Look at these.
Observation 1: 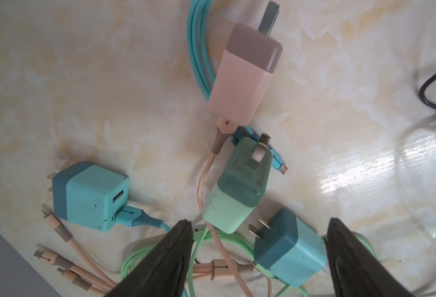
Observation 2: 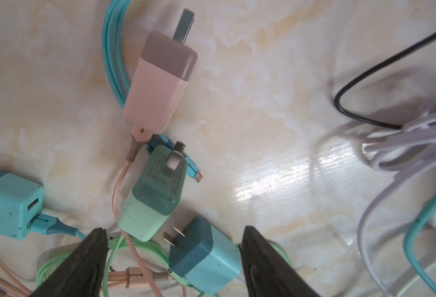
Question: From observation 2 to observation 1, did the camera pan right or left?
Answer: left

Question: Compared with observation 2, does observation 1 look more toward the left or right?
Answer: left

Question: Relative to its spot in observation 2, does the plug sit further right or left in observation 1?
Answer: right

